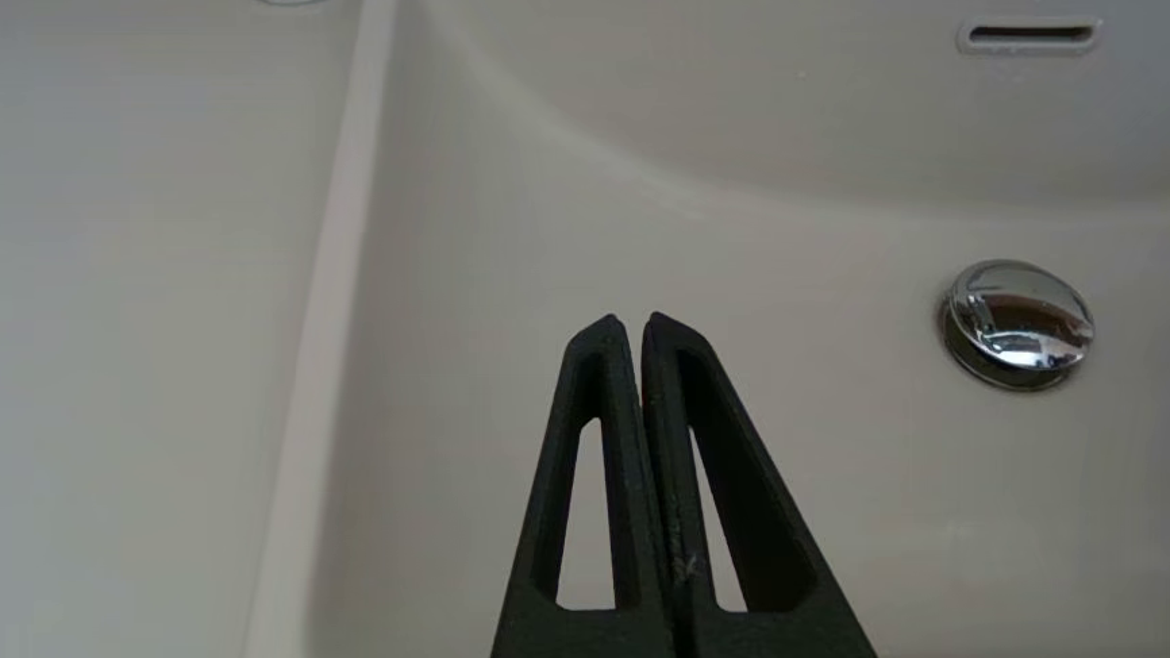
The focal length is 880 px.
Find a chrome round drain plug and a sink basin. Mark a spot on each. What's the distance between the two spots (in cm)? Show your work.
Chrome round drain plug: pixel (1015, 316), depth ≈ 43.4 cm
Sink basin: pixel (684, 124), depth ≈ 45.4 cm
Gap across the image ≈ 19.0 cm
Depth gap = 45.4 − 43.4 = 2.0 cm
Distance = √(gap across the image² + depth gap²) = √(19.0² + 2.0²) = 19.1 cm
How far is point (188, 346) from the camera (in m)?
0.371
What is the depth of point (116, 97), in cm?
44.4
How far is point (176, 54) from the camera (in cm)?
45.9
